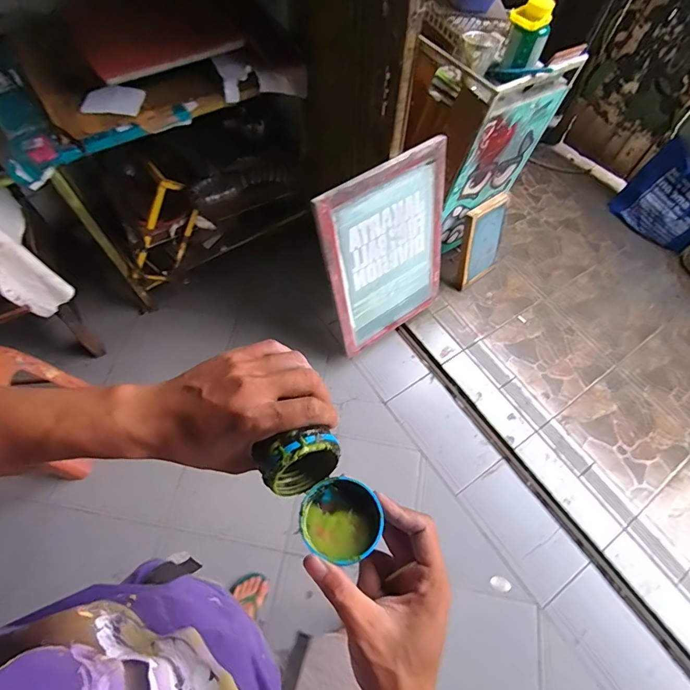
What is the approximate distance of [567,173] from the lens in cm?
236.4

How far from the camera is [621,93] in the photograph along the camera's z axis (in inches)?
83.07

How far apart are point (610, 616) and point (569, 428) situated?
1.932ft

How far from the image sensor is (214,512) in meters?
1.423

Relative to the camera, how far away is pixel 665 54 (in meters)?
1.897

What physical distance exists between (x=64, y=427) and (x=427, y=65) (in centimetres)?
134.3

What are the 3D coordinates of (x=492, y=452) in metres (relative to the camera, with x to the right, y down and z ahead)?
(0.530, 0.387, 1.490)

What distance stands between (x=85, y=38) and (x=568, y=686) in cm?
234.4

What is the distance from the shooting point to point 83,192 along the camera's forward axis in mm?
1591

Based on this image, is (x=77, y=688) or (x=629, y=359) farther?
(x=629, y=359)

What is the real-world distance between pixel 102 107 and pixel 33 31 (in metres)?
0.417

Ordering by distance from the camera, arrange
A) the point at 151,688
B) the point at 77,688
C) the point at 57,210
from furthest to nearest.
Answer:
the point at 57,210 > the point at 151,688 > the point at 77,688

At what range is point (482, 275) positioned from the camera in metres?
1.876

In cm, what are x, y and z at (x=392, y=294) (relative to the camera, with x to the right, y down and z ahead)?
(17.6, -18.5, 152.5)

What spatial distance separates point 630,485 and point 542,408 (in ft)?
1.239

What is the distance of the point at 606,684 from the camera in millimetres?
1197

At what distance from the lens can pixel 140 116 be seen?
111.3 cm

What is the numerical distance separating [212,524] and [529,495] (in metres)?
1.097

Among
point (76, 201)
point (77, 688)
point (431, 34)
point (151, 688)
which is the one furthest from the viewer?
point (431, 34)

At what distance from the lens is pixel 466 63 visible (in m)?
1.221

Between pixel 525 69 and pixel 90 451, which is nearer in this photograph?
pixel 90 451

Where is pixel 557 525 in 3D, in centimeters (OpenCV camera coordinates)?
(71.3, 60.5, 139.0)

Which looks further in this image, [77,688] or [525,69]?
[525,69]
